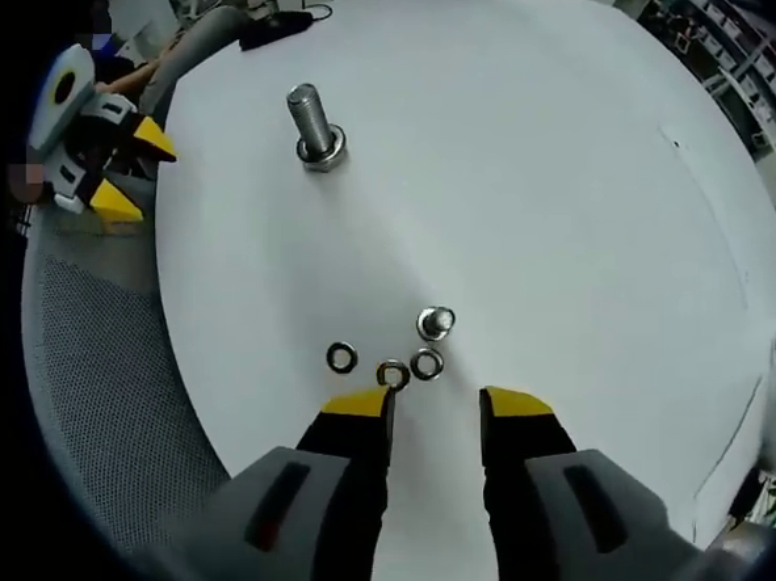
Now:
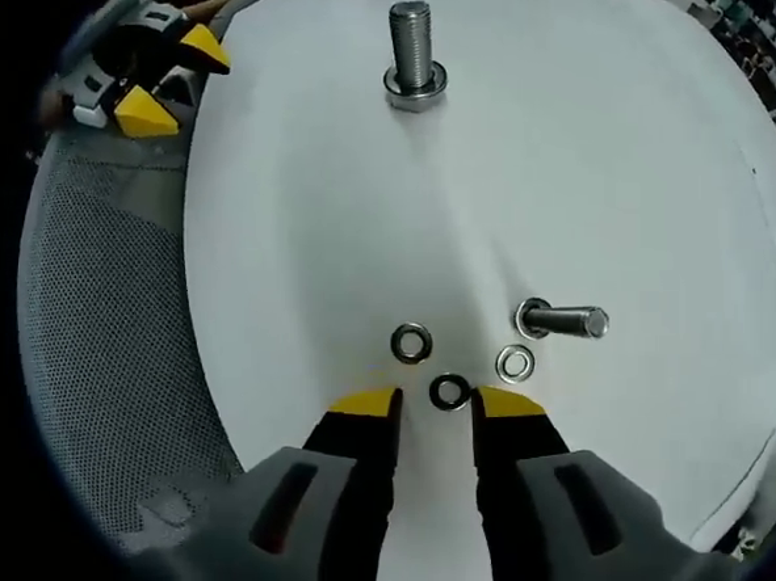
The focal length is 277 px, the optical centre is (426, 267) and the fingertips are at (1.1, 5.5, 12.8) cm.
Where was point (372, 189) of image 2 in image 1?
[300, 242]
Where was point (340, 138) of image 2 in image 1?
[271, 203]
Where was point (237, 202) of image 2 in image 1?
[201, 269]
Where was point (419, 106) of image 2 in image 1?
[328, 166]
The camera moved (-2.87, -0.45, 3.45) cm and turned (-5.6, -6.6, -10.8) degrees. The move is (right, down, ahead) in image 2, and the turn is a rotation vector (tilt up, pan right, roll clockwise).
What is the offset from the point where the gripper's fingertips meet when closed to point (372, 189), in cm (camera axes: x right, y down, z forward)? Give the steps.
In image 1: (300, 242)
Lens distortion: too large to triangulate
Depth ≈ 14.0 cm
Right of the camera ≈ -2.8 cm
Down from the camera ≈ -4.1 cm
From the fingertips = (right, down, depth) − fingertips = (-2.8, -4.1, 14.0) − (1.1, 5.5, 12.8) = (-3.9, -9.6, 1.2) cm
Between the fingers? no
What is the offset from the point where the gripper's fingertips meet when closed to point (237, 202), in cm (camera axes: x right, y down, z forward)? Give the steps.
In image 1: (201, 269)
Lens distortion: too large to triangulate
Depth ≈ 14.2 cm
Right of the camera ≈ -12.0 cm
Down from the camera ≈ -4.1 cm
From the fingertips = (right, down, depth) − fingertips = (-12.0, -4.1, 14.2) − (1.1, 5.5, 12.8) = (-13.1, -9.6, 1.4) cm
Between the fingers? no
